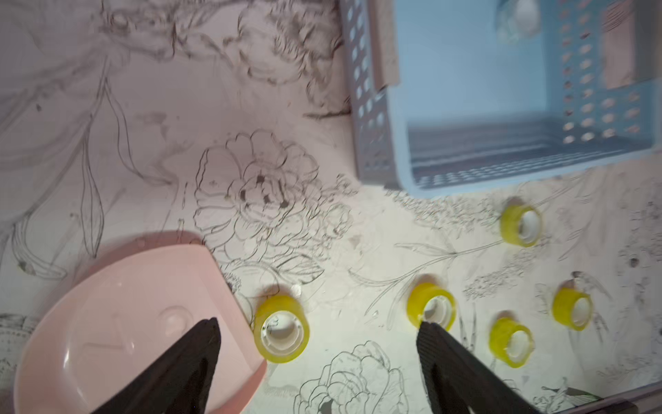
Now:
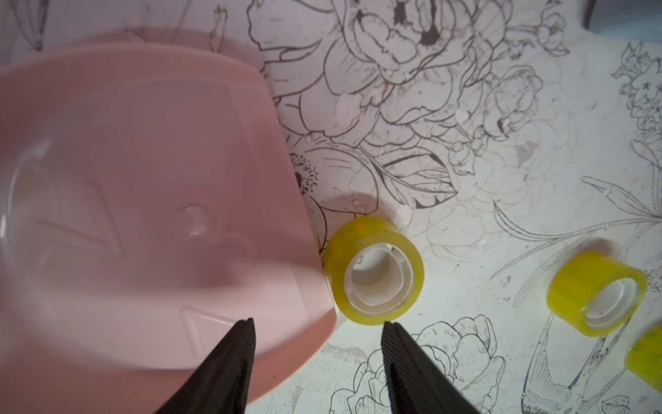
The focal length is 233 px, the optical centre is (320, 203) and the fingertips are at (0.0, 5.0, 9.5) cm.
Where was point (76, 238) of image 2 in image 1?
[104, 349]
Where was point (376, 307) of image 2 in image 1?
[286, 350]
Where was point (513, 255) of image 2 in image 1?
[373, 297]
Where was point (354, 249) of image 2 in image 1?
[266, 318]
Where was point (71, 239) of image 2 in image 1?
[101, 350]
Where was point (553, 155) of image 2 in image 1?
[372, 238]
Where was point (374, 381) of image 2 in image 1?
[309, 409]
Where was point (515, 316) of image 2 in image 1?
[393, 336]
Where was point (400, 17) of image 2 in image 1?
[267, 200]
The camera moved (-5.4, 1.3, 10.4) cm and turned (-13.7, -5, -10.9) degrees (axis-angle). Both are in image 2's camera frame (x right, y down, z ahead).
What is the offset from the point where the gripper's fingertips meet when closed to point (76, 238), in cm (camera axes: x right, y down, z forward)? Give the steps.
Same point in image 1: (104, 349)
Lens distortion: small
Without the rotation = (104, 349) rotated by (13.7, 5, 10.9) degrees = (140, 240)
Parallax in x = 140 − 76 = 64 px
Pixels from centre = 140 − 320 = -180 px
Depth = (focal length × move right − pixels from centre × move ahead) / parallax = (233 × (-5.4) − (-180) × 10.4) / 64 = (-1258.2 − (-1872)) / 64 = 613.8 / 64 = 9.6 cm
Right of the camera = (x − centre x) × depth / focal length = (76 − 320) × 9.6 / 233 = -10.1 cm
Down from the camera = (y − centre y) × depth / focal length = (238 − 203) × 9.6 / 233 = 1.4 cm
From the fingertips = (right, down, depth) − fingertips = (-10.1, 1.4, 9.6) − (0.0, 5.0, 9.5) = (-10.1, -3.6, 0.1) cm
Between the fingers? no
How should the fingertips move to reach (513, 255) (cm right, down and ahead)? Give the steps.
Same point in image 1: (373, 297)
Lens distortion: small
Without the rotation = (373, 297) rotated by (13.7, 5, 10.9) degrees = (378, 248)
Parallax in x = 378 − 513 = -135 px
Pixels from centre = 378 − 320 = 58 px
Depth = (focal length × move right − pixels from centre × move ahead) / parallax = (233 × (-5.4) − 58 × 10.4) / (-135) = (-1258.2 − 603.2) / (-135) = -1861.4 / (-135) = 13.8 cm
Right of the camera ≈ 11.6 cm
Down from the camera ≈ 2.9 cm
From the fingertips = (right, down, depth) − fingertips = (11.6, 2.9, 13.8) − (0.0, 5.0, 9.5) = (11.6, -2.1, 4.3) cm
Between the fingers? no
